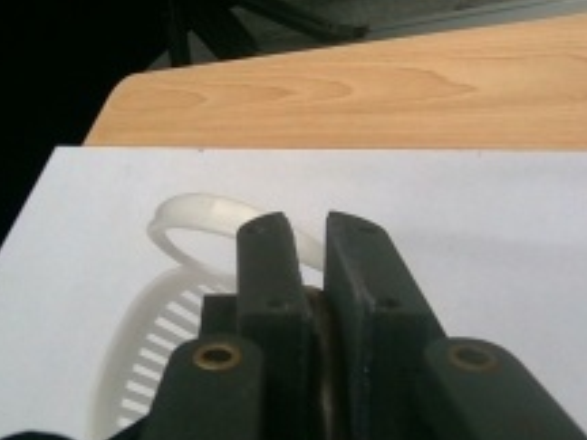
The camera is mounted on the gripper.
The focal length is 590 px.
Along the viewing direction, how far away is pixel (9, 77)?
1166 mm
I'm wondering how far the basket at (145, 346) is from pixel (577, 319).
168 mm
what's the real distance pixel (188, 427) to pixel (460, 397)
29 mm
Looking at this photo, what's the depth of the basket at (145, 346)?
232 mm
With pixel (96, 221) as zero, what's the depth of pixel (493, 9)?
797 mm
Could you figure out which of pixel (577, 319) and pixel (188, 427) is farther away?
pixel (577, 319)
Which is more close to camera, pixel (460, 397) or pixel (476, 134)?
pixel (460, 397)
